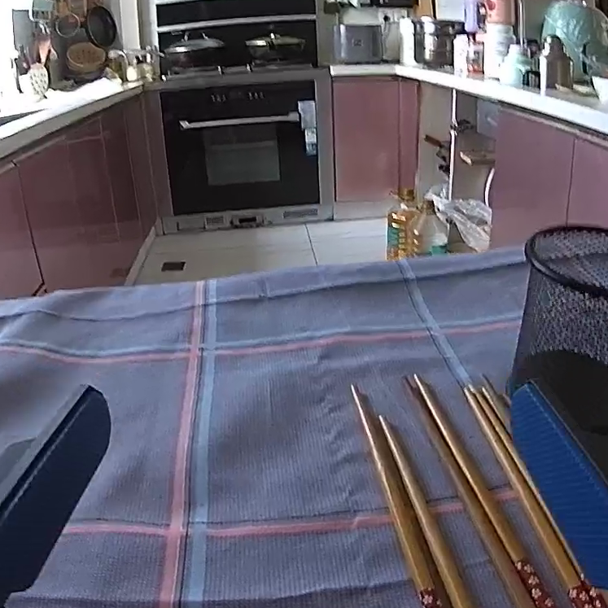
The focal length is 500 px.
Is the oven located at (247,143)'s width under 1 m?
yes
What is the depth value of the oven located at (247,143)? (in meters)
about 2.40 m
